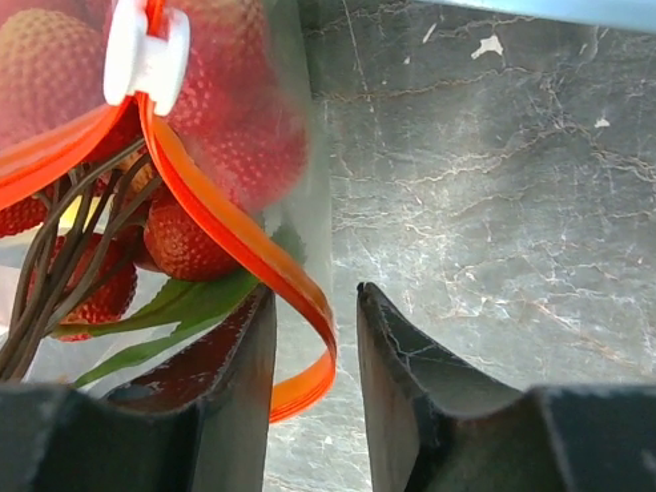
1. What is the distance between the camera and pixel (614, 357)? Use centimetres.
20.2 centimeters
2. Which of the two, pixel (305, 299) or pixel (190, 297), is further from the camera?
pixel (190, 297)
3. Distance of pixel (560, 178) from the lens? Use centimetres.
18.6 centimeters
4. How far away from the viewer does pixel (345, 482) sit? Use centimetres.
31.8 centimeters
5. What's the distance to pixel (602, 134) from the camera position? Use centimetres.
17.4 centimeters
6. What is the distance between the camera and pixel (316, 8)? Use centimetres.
20.9 centimeters
